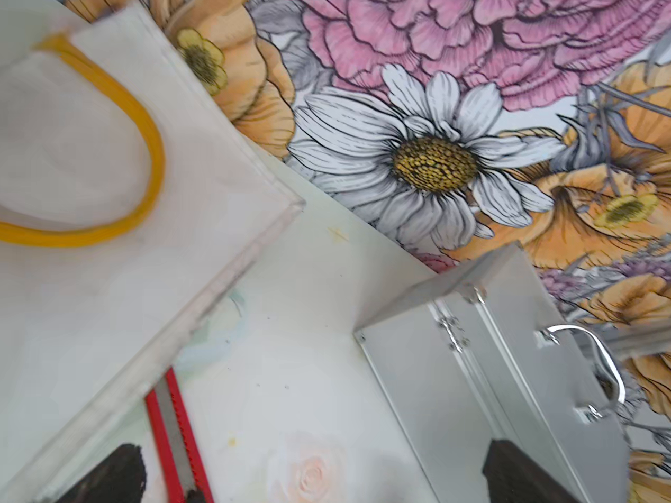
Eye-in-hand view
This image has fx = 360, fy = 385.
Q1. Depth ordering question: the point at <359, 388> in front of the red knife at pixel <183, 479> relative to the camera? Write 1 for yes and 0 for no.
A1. 0

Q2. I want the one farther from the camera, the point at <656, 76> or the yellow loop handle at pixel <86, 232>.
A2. The point at <656, 76>.

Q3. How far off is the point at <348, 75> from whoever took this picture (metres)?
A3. 0.374 metres.

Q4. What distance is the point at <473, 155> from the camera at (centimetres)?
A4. 43.4 centimetres.

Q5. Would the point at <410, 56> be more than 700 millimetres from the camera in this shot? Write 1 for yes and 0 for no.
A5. 0

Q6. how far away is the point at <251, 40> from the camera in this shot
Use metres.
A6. 0.356 metres.

